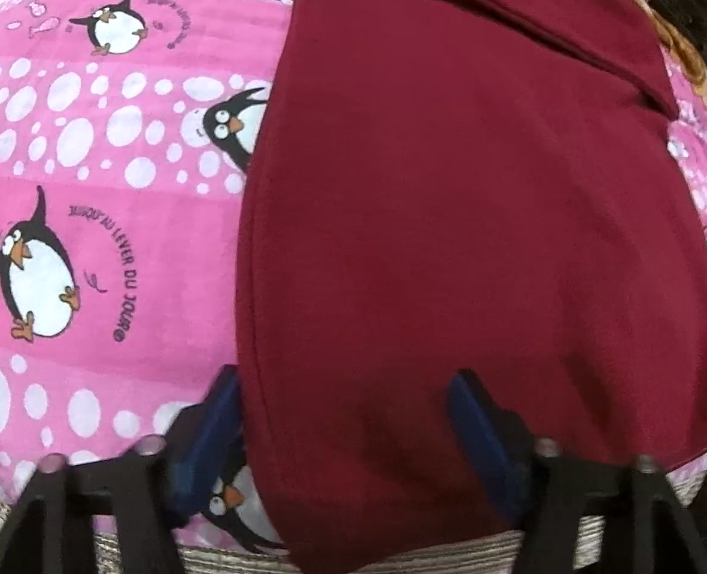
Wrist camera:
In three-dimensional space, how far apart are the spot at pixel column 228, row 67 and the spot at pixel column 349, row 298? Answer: about 5.0 in
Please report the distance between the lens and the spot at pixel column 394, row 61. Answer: about 6.7 in
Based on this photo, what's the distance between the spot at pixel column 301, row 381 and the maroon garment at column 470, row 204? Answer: about 4.1 in
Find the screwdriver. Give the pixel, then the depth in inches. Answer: There isn't a screwdriver in this view.
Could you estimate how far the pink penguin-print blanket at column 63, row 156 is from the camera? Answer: about 4.4 in
